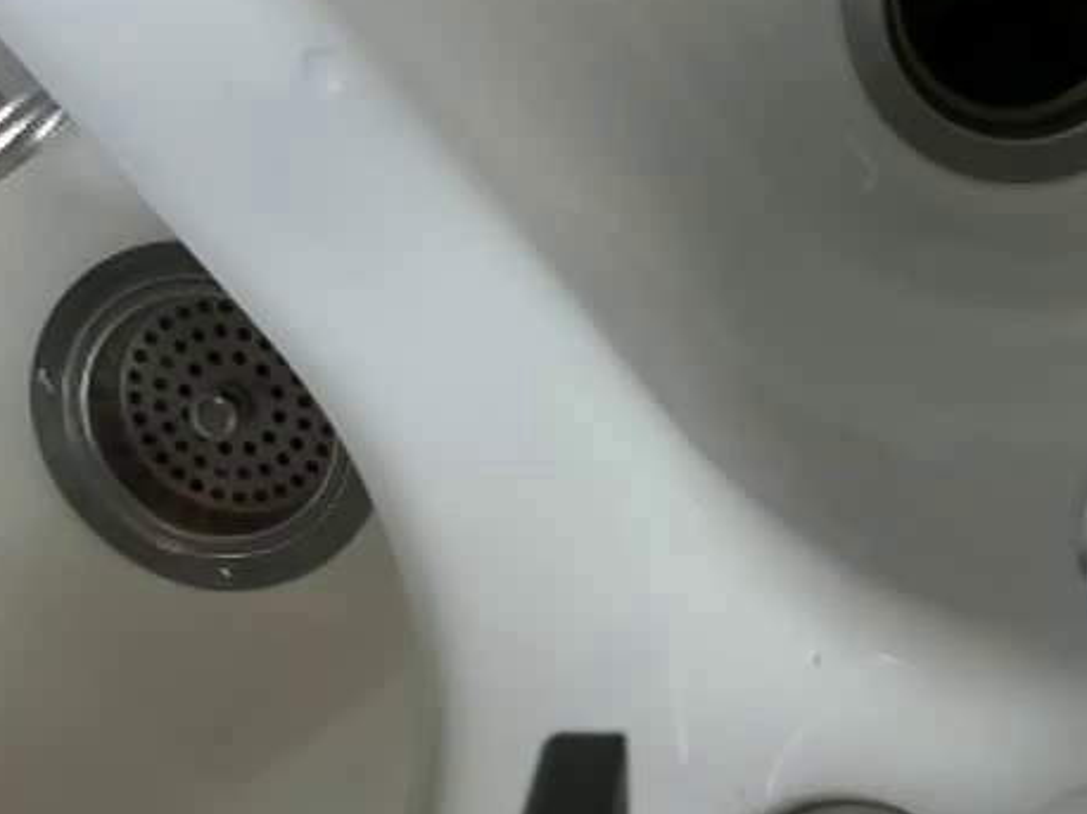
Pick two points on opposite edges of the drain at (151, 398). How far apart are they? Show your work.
Physical size ≈ 11.2 cm
Endpoints: (67, 294), (293, 576)
Size in the image = √((293 - 67)² + (576 - 294)²) = 361 px
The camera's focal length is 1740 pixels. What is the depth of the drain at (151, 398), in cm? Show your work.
Depth = focal length · physical size / size in the image = 1740 · 11.2 / 361 = 54.0 cm
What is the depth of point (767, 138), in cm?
56.6
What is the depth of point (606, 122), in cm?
51.4
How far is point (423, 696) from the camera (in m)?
0.371
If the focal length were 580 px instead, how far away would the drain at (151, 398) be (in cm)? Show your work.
Depth = focal length · physical size / size in the image = 580 · 11.2 / 361 = 18.0 cm
